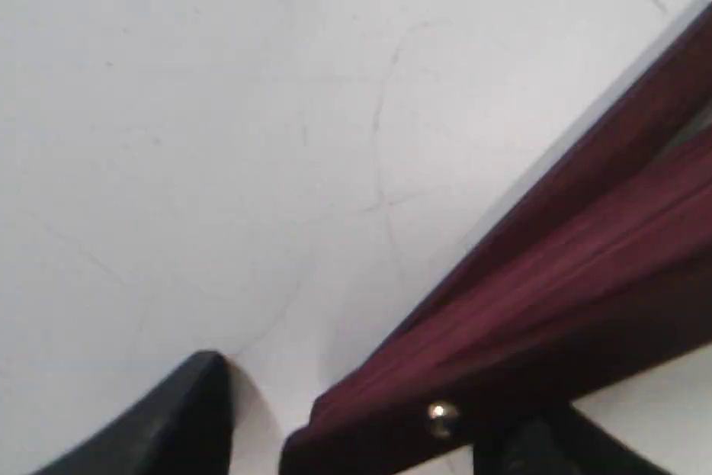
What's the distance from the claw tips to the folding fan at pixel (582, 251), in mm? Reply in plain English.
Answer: 51 mm, roughly.
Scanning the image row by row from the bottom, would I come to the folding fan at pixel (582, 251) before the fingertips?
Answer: No.
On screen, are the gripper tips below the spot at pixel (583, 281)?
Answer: Yes.
